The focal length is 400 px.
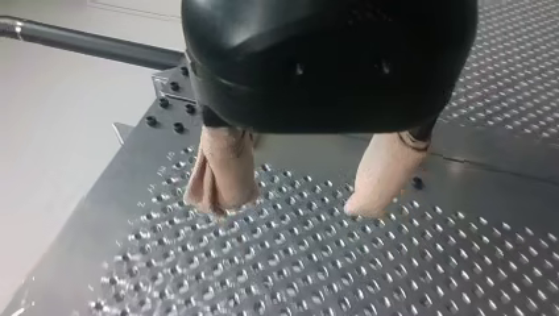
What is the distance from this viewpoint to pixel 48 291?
0.964 ft

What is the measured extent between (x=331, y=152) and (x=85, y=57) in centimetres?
154.4

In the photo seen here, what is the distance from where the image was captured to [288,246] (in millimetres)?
334

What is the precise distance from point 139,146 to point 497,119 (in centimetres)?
39.4

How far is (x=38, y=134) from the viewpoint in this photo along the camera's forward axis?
4.467ft

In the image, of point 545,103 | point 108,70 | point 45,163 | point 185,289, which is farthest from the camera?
point 108,70

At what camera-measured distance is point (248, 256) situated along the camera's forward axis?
325 millimetres

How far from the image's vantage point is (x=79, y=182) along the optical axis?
1251mm

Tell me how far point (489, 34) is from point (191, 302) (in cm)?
54.4

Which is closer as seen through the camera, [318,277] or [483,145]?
[318,277]

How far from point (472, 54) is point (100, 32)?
5.196 feet

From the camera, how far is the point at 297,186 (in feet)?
1.25

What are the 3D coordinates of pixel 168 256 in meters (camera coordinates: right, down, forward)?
(-0.093, 0.068, 0.320)

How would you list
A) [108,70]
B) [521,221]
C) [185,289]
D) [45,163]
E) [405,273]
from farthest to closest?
[108,70] > [45,163] > [521,221] > [405,273] > [185,289]

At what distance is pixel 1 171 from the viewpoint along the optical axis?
1248 millimetres

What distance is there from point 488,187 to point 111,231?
1.141ft

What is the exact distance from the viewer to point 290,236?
340mm

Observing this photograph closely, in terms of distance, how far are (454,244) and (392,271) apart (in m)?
0.07

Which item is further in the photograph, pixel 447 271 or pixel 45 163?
pixel 45 163

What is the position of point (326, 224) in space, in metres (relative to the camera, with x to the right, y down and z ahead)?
(0.037, 0.047, 0.351)

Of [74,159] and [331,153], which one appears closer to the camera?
[331,153]

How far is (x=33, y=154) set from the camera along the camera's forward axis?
4.287ft

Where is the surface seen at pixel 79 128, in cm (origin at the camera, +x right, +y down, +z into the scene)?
(-70.8, -14.6, 139.4)
